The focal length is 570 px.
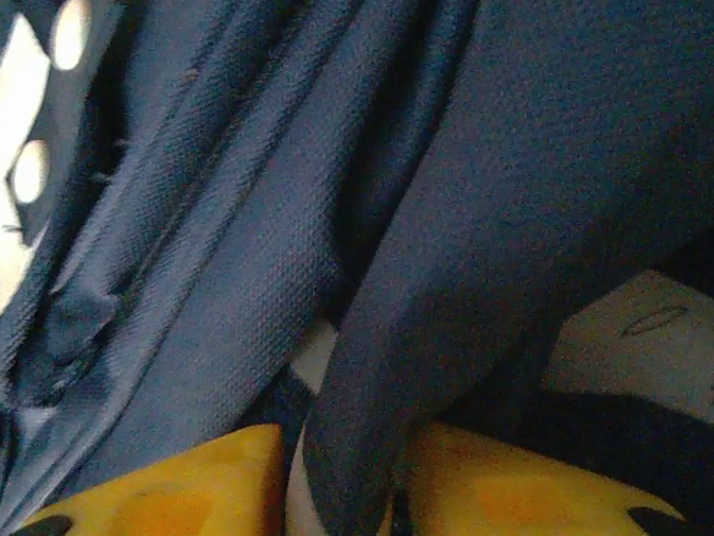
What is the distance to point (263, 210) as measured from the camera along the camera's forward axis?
8.9cm

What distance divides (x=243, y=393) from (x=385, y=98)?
0.052 m

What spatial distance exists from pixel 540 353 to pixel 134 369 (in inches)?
2.93

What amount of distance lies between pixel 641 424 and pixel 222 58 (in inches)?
3.66

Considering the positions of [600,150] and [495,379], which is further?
[495,379]

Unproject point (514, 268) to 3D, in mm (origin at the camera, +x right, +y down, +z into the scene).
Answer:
(19, 0, 69)

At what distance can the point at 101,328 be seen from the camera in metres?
0.112

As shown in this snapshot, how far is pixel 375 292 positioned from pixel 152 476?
3.8 cm

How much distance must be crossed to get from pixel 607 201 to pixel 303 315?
0.046 metres

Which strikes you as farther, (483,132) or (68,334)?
(68,334)

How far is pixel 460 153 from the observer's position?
0.070 meters

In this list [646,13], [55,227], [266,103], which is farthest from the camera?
[55,227]

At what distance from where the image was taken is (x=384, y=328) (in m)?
0.070

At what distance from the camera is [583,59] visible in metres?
0.062

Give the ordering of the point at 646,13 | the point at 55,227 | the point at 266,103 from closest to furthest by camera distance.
1. the point at 646,13
2. the point at 266,103
3. the point at 55,227

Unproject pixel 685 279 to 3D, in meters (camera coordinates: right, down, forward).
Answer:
(0.056, 0.002, 0.097)

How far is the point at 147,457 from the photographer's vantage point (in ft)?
0.352

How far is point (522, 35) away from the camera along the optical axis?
0.066 m

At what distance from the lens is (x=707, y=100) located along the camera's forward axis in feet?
0.203

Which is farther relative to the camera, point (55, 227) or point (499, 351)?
point (55, 227)

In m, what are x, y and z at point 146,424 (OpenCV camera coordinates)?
(-0.040, 0.029, 0.107)

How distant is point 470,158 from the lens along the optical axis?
0.068 meters
